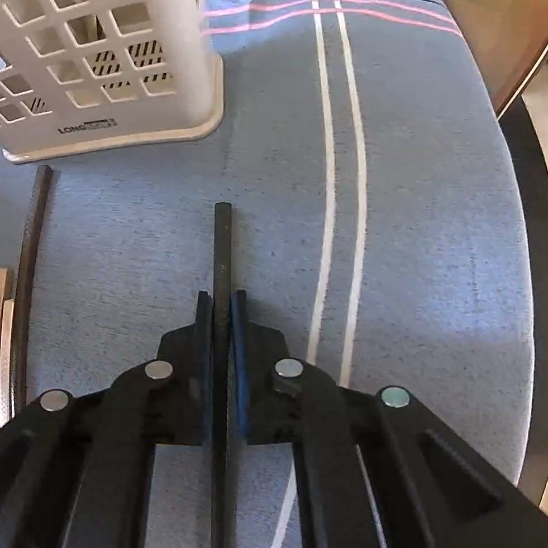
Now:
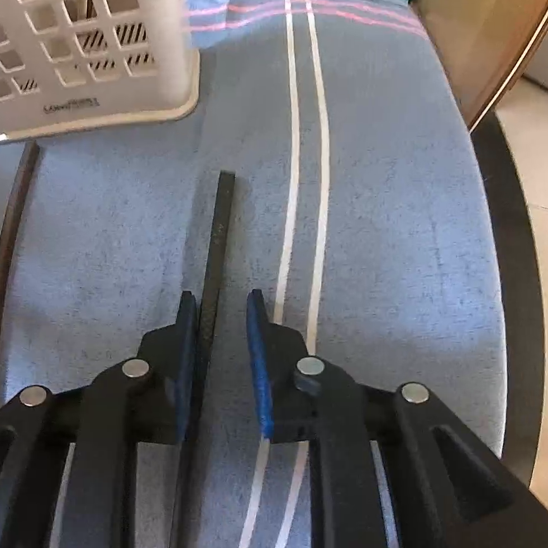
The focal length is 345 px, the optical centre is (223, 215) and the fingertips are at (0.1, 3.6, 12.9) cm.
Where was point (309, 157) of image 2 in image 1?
[345, 177]
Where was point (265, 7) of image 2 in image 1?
[291, 6]
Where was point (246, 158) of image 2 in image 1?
[277, 179]
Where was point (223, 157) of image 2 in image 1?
[253, 176]
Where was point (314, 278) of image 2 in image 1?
[351, 293]
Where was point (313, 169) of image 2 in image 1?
[349, 190]
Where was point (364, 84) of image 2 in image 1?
[399, 97]
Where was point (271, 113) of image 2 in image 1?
[303, 127]
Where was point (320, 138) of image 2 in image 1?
[356, 156]
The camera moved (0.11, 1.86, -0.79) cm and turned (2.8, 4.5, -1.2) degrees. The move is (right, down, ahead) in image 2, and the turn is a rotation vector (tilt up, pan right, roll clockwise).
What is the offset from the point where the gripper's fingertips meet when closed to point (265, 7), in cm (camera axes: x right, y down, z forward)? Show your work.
Same point in image 1: (291, 6)
Lens distortion: large, but it has little effect on this depth
With the camera's turn undone = (291, 6) rotated by (-2.8, -4.5, 1.2) degrees = (266, 32)
Shift in y = 32 - 7 = 25 px
Pixels from centre = 32 - 215 = -183 px
Depth = (focal length × move down - pixels from centre × move ahead) / shift = (345 × 1.86 - (-183) × (-0.79)) / 25 = (641.7 - 144.57) / 25 = 497.13 / 25 = 19.9 cm
Right of the camera ≈ 2.8 cm
Down from the camera ≈ -13.9 cm
From the fingertips = (right, down, depth) - fingertips = (2.8, -13.9, 19.9) - (0.1, 3.6, 12.9) = (2.7, -17.5, 7.0) cm
Would closing now pinch that exact spot? no
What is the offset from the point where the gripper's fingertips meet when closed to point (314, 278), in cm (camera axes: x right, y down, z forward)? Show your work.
Same point in image 1: (351, 293)
Lens distortion: too large to triangulate
Depth by eye ≈ 12.6 cm
Right of the camera = (x - centre x) × depth / focal length = (314 - 223) × 12.6 / 345 = 3.3 cm
Down from the camera = (y - centre y) × depth / focal length = (278 - 215) × 12.6 / 345 = 2.3 cm
From the fingertips = (right, down, depth) - fingertips = (3.3, 2.3, 12.6) - (0.1, 3.6, 12.9) = (3.2, -1.3, -0.3) cm
Would closing now pinch that exact spot? maybe
